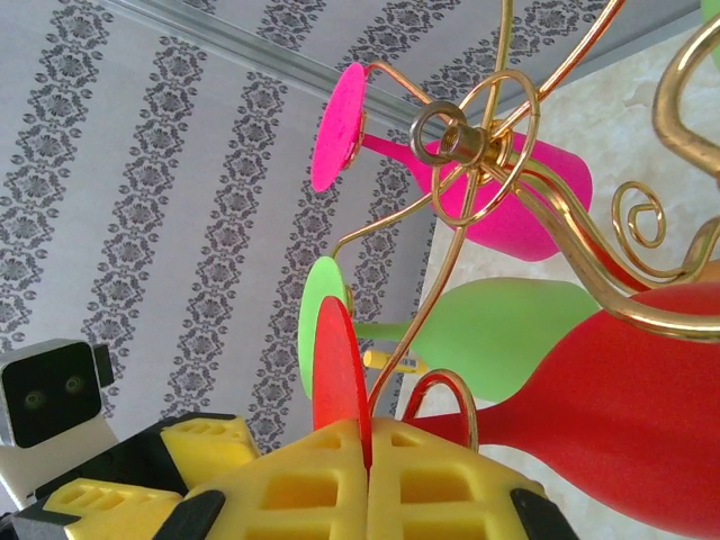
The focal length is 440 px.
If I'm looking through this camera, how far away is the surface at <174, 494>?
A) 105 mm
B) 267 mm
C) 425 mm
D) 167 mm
D
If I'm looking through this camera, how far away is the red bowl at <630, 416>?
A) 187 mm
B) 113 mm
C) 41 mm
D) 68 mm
B
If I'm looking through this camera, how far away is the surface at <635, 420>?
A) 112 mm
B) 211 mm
A
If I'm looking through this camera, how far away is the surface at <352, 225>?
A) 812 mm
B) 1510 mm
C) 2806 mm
A
